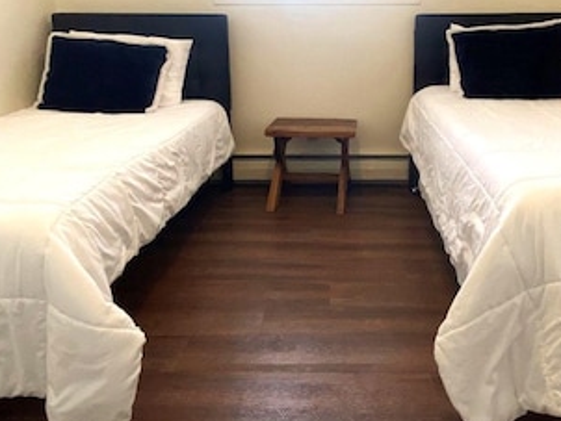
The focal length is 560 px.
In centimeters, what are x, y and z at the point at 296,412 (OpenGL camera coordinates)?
(5, -54, -161)

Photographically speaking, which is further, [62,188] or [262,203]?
[262,203]

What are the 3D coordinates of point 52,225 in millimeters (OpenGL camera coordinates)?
(-540, -26, -1425)

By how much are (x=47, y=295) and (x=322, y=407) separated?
0.77 m

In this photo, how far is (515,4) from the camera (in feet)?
9.90

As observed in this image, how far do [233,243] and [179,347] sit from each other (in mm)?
821

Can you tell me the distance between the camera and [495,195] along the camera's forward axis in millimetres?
1483

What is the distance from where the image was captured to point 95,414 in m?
1.48

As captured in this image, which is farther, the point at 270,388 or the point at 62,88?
the point at 62,88

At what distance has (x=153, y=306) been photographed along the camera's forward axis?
2183 mm

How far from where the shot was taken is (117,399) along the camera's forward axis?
57.6 inches

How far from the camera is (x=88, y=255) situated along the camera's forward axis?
150 centimetres

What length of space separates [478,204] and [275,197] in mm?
1597

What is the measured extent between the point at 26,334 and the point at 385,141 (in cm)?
239

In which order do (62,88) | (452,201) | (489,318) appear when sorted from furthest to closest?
(62,88) → (452,201) → (489,318)

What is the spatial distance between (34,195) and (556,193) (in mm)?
1334

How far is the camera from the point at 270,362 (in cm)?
182

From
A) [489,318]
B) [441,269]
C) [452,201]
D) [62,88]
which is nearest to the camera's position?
[489,318]

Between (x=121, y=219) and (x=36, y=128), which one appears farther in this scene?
(x=36, y=128)

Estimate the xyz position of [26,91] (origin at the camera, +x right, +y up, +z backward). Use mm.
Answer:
(-1357, 661, -3116)

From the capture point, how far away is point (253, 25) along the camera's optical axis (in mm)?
3218

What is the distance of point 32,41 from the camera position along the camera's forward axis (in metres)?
3.12

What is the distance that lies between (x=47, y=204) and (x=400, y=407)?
1.08 meters
